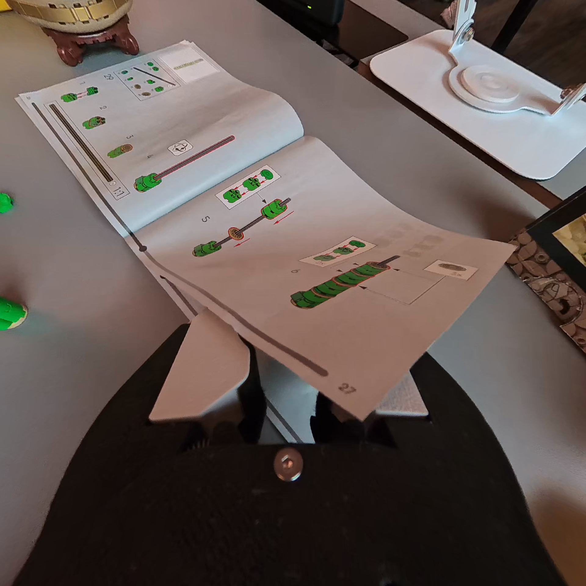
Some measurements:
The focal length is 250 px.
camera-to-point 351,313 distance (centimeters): 9.8
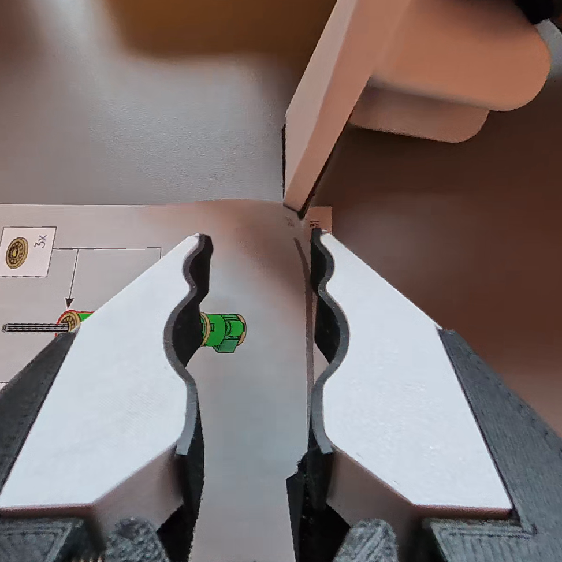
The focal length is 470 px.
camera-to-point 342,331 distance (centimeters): 9.5
